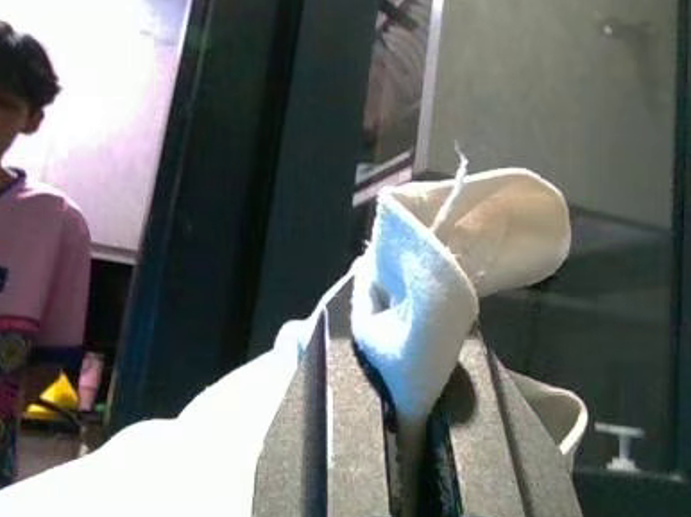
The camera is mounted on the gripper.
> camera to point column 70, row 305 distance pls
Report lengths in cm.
Roughly 106.6 cm.
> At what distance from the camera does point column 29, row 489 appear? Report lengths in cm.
Its depth is about 12.7 cm.
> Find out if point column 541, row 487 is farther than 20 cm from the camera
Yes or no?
no
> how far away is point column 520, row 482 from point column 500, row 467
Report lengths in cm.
approx 0.2 cm
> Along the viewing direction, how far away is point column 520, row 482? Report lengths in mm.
76 mm, roughly.
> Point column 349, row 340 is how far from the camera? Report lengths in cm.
I'd say 8.6 cm.
